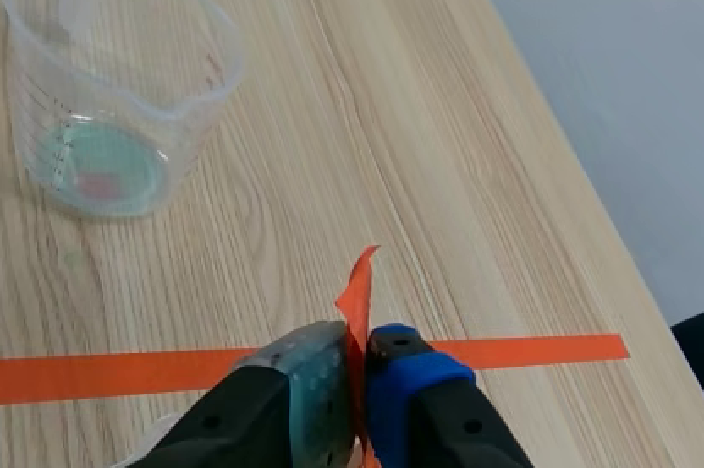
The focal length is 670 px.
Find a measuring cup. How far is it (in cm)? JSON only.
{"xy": [127, 56], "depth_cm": 32.3}
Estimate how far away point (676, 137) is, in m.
0.916
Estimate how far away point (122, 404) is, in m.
0.266
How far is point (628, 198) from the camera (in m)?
1.002
